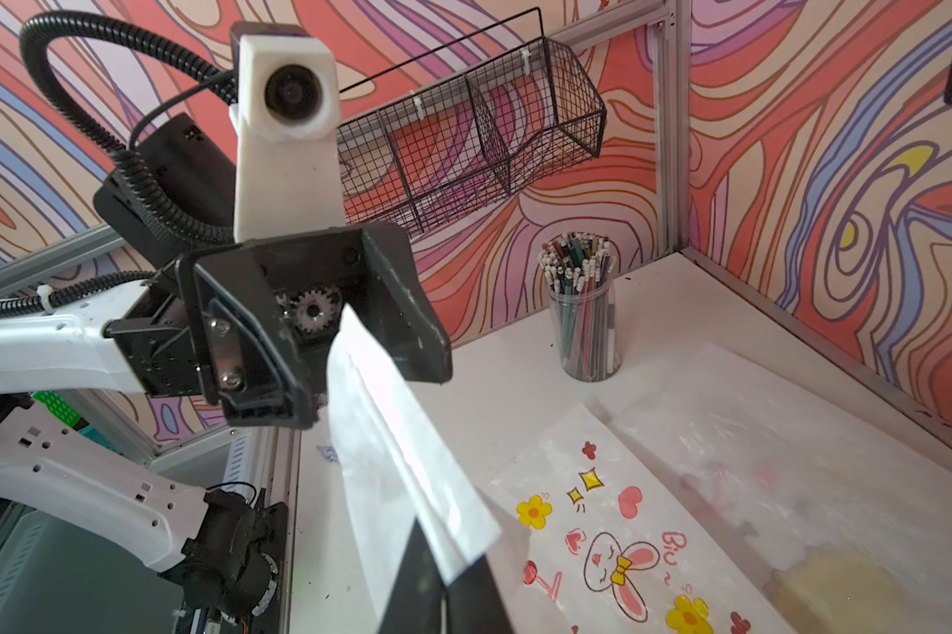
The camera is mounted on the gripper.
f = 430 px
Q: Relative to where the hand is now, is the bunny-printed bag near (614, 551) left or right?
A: Right, that's it.
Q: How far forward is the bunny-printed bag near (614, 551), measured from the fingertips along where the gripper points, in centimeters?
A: Roughly 21.6 centimeters.
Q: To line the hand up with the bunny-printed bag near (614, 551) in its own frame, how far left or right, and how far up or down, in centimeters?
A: It's 17.5 centimeters right and 34.3 centimeters down in the gripper's frame.
